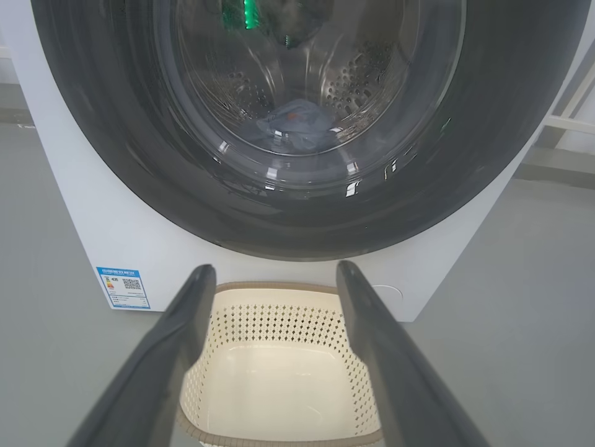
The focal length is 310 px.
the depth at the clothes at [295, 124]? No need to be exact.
0.43 metres
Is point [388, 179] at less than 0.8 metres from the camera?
Yes
